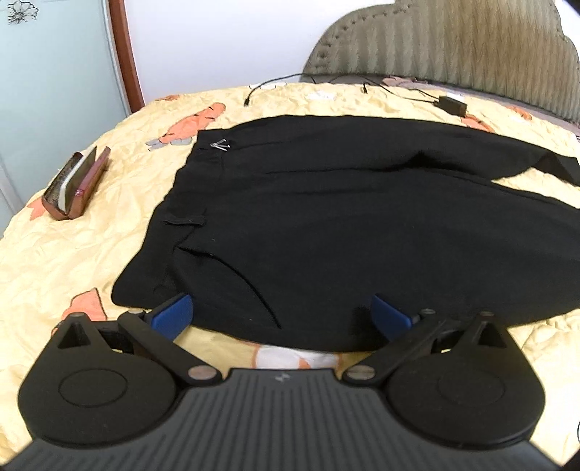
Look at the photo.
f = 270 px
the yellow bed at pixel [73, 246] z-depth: 22.9 centimetres
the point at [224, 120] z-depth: 46.9 centimetres
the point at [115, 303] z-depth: 17.2 centimetres
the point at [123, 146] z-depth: 42.4 centimetres
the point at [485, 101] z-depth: 61.1 centimetres
